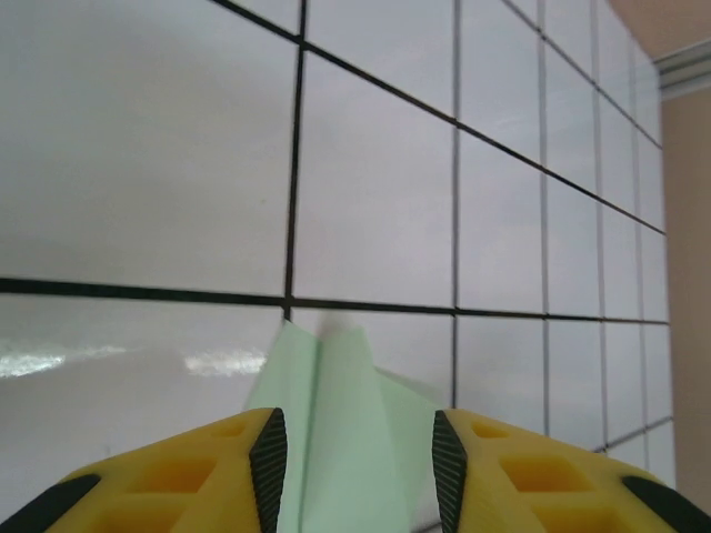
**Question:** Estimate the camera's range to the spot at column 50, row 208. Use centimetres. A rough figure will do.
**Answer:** 11 cm

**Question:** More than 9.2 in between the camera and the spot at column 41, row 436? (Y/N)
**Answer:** N

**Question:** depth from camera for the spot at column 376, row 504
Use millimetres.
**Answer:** 180 mm

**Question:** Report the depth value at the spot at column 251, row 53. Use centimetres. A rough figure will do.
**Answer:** 15 cm

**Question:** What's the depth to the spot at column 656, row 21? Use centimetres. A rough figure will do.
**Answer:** 49 cm

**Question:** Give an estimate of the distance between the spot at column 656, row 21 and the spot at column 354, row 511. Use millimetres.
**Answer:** 599 mm

